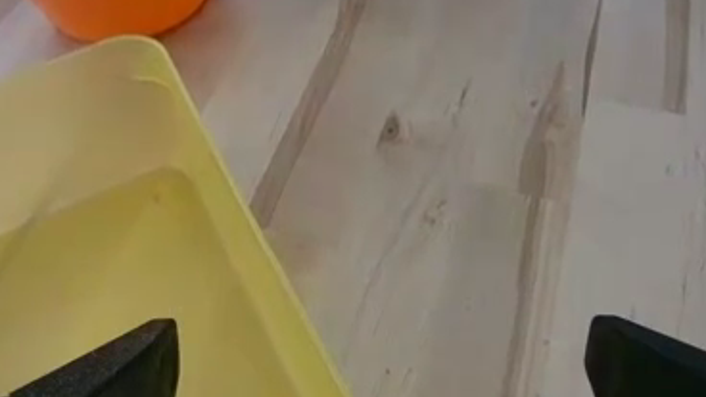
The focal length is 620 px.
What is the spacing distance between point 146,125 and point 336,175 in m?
0.08

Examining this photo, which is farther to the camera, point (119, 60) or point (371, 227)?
point (371, 227)

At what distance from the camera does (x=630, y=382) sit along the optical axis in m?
0.09

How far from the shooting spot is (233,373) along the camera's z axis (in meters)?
0.23

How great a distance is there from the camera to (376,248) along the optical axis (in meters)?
0.26

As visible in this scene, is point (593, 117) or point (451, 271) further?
point (593, 117)

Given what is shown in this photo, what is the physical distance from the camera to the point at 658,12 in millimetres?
333

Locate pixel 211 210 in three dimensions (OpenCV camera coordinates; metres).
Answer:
(-0.061, 0.005, 0.267)

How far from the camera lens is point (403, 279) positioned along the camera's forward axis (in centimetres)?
24.8

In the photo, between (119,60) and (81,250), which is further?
(81,250)

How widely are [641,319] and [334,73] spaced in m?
0.18

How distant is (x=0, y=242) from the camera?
0.27 m

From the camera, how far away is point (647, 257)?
249 mm

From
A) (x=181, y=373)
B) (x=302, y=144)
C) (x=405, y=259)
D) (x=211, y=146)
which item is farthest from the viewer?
(x=302, y=144)

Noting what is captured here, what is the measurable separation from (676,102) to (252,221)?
0.708 ft

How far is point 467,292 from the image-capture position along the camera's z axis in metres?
0.24

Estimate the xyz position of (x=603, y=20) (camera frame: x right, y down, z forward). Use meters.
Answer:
(0.129, -0.092, 0.331)

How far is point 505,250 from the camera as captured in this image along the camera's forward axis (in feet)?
0.83

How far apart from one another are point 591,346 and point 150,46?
189 mm

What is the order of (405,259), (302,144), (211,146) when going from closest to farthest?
(211,146)
(405,259)
(302,144)

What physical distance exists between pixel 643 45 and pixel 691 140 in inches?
2.47

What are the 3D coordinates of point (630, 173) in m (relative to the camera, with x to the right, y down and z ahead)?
(0.119, -0.010, 0.273)

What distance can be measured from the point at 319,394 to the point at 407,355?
37mm
